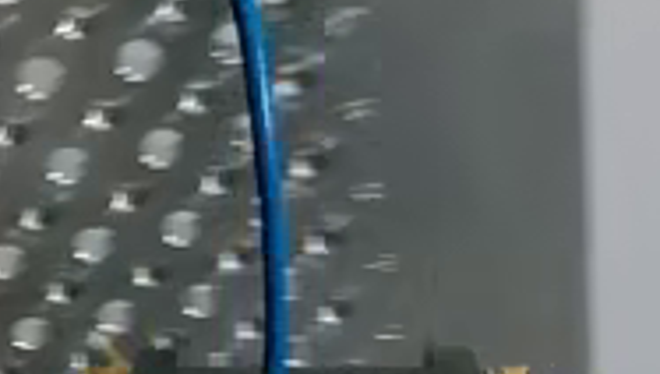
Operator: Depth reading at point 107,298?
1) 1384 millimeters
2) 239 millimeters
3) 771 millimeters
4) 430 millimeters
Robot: 2)
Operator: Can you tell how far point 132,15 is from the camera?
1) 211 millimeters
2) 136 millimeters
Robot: 1)
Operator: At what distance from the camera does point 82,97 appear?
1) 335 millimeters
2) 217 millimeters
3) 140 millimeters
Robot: 2)
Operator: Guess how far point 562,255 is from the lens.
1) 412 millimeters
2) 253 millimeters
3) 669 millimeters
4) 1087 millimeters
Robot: 2)
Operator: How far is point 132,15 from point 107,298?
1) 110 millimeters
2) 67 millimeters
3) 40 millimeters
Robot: 2)
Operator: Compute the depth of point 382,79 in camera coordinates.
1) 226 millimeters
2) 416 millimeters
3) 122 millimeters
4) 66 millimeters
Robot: 1)
